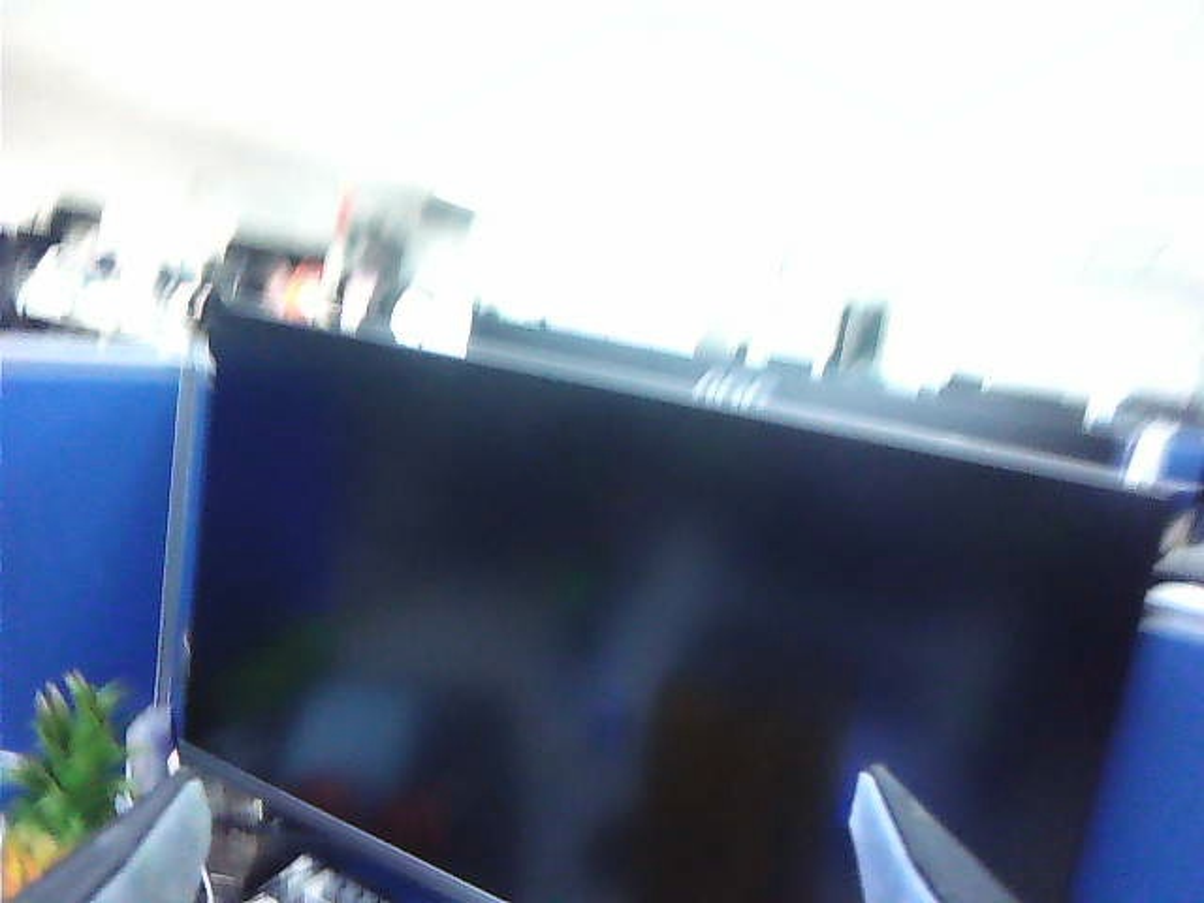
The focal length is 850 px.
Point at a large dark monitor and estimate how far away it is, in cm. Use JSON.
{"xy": [659, 638], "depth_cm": 50.8}
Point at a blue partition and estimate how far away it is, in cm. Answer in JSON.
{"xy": [85, 529], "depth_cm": 77.1}
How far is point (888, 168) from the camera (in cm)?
224.4
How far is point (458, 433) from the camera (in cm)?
55.3
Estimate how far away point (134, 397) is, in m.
0.774
